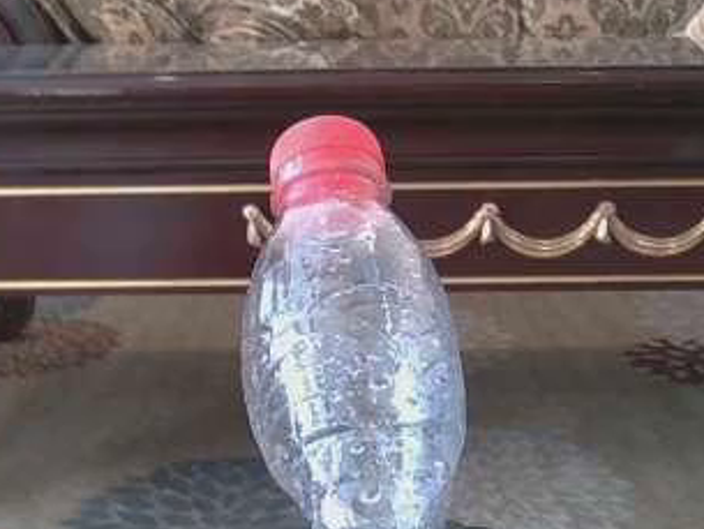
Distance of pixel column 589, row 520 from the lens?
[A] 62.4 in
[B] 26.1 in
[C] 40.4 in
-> C
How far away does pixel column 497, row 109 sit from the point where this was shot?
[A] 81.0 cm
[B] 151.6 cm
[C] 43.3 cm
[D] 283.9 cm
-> A
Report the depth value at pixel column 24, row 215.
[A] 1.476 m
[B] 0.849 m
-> B
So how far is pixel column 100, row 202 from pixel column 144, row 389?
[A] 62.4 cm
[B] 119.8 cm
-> A
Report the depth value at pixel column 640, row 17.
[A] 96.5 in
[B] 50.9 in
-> A
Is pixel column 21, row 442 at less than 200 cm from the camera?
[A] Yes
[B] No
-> A
